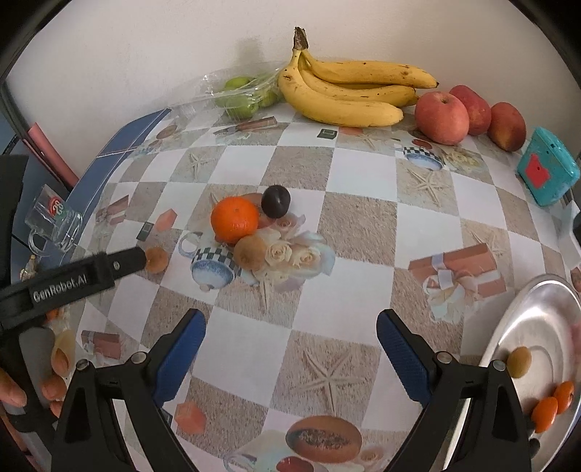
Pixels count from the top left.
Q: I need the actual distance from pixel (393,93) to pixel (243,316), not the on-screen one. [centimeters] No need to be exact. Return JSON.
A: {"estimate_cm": 31}
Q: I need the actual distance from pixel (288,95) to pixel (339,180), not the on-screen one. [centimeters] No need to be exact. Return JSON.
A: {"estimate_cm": 15}
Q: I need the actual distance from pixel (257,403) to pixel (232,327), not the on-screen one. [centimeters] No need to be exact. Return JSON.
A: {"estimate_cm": 6}
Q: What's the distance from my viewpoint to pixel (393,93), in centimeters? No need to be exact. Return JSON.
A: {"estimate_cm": 21}
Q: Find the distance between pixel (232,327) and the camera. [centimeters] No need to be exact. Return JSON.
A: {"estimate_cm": 16}
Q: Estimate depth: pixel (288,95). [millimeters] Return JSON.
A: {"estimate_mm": 240}
